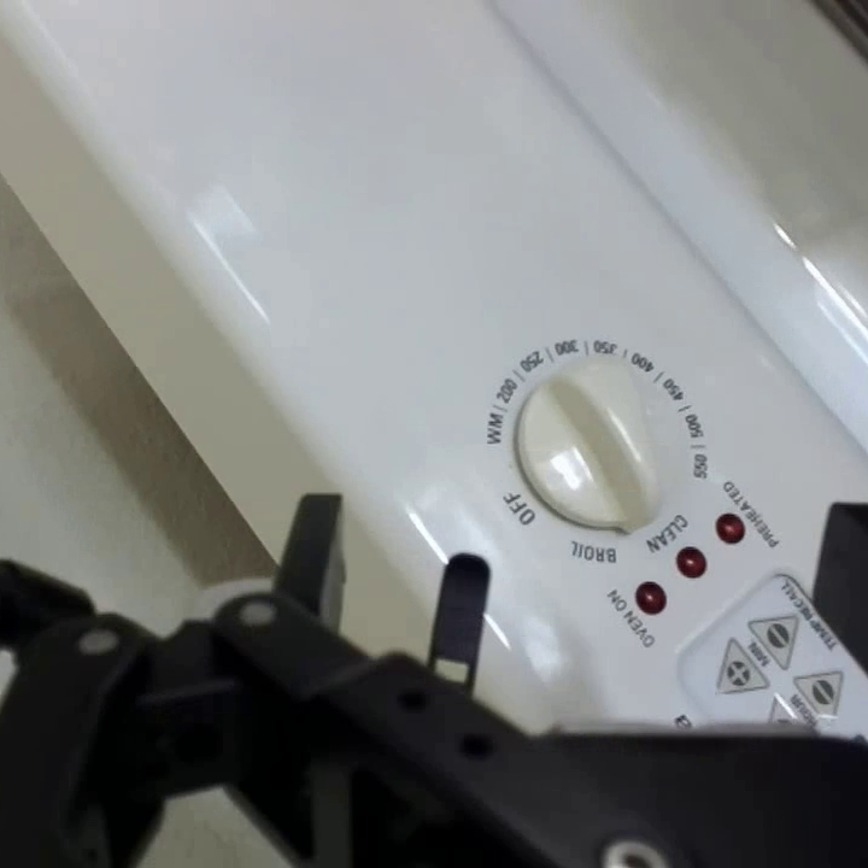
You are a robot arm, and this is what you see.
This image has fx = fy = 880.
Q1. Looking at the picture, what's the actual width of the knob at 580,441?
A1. Roughly 4.1 centimeters

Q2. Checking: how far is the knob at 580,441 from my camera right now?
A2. Roughly 26.1 centimeters

